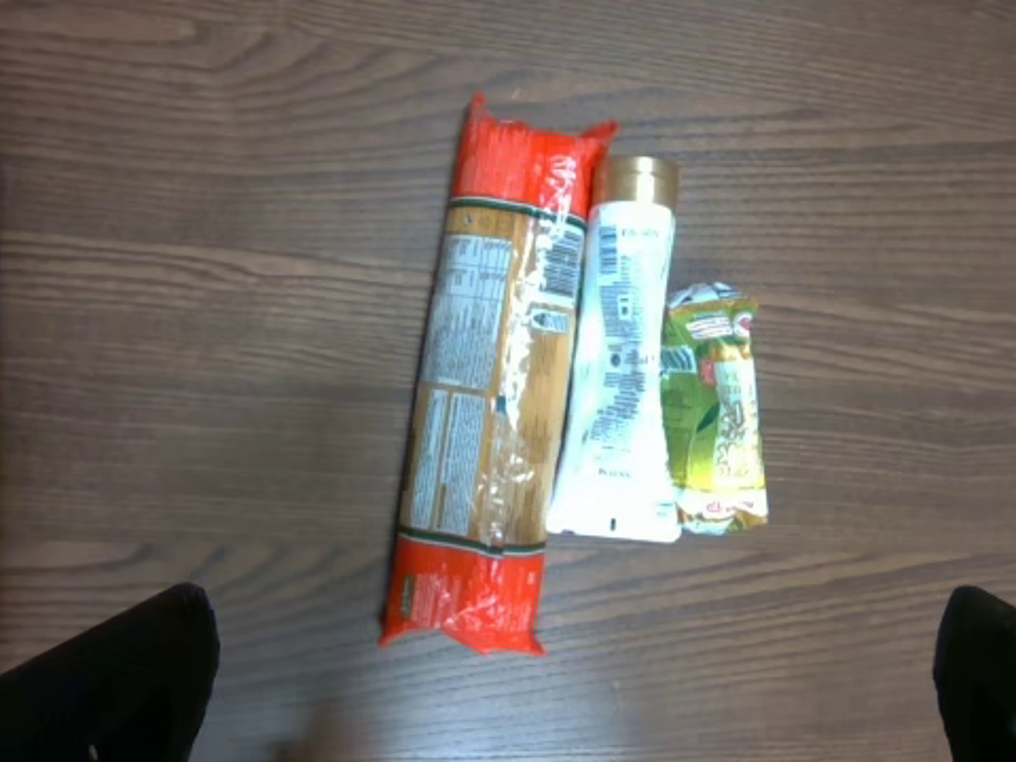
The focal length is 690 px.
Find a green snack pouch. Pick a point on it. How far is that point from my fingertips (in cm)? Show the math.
Where the fingertips would meet: at (558, 626), depth ~ 9.5 cm
Green snack pouch: at (712, 413), depth ~ 37.4 cm
Ahead = object depth - fingertip depth = 37.4 - 9.5 = 27.9 cm
Right of the fingertips ~ 8.1 cm
Down from the fingertips ~ -1.7 cm
Total distance = sqrt(ahead**2 + right**2 + down**2) = sqrt(27.9**2 + 8.1**2 + (-1.7)**2) = 29.1 cm
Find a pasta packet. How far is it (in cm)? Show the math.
Position in the image: (466, 578)
Opposite edges: (461, 640), (534, 129)
Size in the image = sqrt((534 - 461)**2 + (640 - 129)**2) = 516 px
Real size ~ 27.5 cm
Distance = focal length * real size / size in the image = 690 * 27.5 / 516 = 36.8 cm
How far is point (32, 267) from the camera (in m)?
0.356
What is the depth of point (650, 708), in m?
0.420
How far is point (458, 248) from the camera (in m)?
0.366
